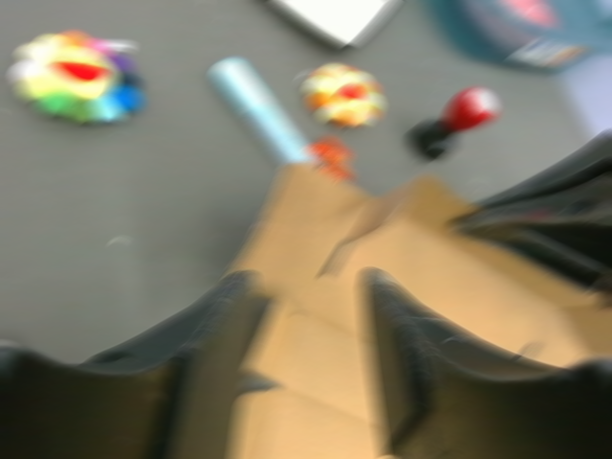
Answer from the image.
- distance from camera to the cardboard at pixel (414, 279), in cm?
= 27.7
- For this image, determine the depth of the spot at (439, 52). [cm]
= 52.1
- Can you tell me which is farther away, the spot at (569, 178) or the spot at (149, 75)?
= spot at (149, 75)
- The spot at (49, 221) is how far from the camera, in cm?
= 23.6
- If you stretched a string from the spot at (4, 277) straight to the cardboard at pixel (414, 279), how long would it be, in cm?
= 24.2
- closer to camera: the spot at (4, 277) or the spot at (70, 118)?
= spot at (4, 277)
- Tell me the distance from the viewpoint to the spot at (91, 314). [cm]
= 22.7
